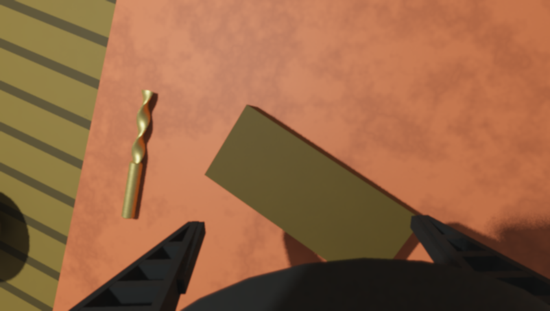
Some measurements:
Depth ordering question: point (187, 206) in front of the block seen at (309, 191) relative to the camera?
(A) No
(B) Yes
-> A
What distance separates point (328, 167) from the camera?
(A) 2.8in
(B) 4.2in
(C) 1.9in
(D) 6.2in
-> D
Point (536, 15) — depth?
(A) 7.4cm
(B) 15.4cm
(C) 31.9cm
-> B
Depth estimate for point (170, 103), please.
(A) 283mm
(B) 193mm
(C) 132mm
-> B
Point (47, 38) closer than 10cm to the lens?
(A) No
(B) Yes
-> A
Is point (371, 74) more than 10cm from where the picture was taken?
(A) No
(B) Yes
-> B
